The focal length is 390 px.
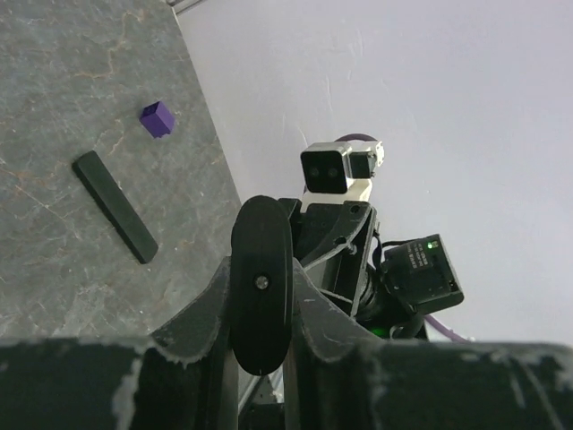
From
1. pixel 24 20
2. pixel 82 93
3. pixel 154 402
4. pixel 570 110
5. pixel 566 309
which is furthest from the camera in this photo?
pixel 566 309

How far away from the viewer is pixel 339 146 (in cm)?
33.8

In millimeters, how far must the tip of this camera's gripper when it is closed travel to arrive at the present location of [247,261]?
55

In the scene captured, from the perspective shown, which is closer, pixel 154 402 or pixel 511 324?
pixel 154 402

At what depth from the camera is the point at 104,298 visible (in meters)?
0.415

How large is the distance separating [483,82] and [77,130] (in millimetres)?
666

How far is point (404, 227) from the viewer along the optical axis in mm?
794

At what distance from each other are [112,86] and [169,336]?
53.9cm

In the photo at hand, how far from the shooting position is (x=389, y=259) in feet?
1.179

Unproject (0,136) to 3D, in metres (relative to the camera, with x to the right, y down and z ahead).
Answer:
(-0.271, -0.074, 0.350)

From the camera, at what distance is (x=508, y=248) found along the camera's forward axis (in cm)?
75.5

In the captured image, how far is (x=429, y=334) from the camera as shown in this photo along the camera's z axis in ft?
1.412

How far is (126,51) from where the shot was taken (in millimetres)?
578

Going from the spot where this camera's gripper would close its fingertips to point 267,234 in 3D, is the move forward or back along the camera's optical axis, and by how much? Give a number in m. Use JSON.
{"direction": "back", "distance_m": 0.054}

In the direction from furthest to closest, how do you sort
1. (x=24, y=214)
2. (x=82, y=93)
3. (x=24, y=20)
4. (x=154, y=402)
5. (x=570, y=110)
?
(x=570, y=110) > (x=82, y=93) > (x=24, y=20) > (x=24, y=214) > (x=154, y=402)

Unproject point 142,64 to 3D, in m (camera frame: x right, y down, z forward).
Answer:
(-0.232, -0.243, 0.611)

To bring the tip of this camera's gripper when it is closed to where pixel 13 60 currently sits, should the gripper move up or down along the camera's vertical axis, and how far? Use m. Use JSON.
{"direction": "up", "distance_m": 0.180}

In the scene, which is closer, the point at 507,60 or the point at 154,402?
the point at 154,402

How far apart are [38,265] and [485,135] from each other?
729mm

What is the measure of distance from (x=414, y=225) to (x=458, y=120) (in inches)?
8.41

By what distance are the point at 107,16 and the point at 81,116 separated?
20.2cm

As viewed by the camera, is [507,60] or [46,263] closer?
[46,263]

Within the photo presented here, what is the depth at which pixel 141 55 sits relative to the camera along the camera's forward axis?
61.4 centimetres

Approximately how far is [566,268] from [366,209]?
0.641 m

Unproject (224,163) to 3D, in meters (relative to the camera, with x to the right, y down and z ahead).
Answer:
(-0.130, -0.106, 0.796)

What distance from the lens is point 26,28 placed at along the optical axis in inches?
16.22

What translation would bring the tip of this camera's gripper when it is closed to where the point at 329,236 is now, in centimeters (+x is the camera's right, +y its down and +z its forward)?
(4.1, -0.4, 13.8)
